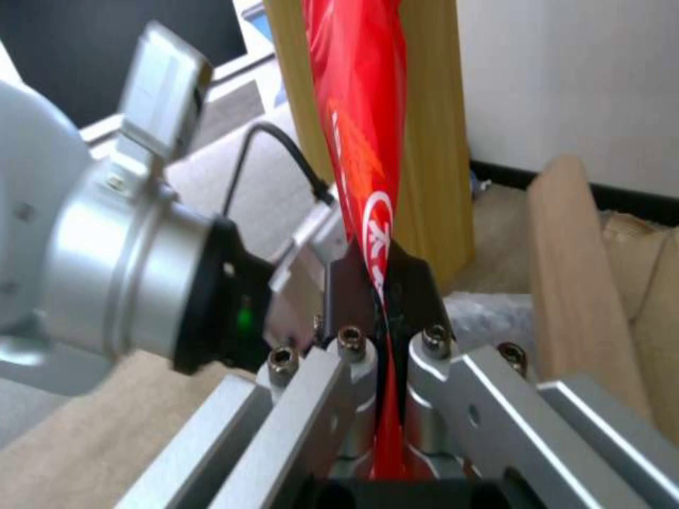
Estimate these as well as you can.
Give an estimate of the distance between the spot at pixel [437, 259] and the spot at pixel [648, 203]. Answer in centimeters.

Around 50.5 cm.

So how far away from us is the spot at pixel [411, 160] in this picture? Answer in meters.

Maybe 0.732 m.

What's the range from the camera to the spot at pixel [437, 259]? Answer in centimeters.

Its depth is about 85.8 cm.

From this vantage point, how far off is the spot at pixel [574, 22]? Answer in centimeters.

It's 80.4 cm away.

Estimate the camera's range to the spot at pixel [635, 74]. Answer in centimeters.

It's roughly 74.6 cm from the lens.

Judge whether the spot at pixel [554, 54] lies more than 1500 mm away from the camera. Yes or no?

no

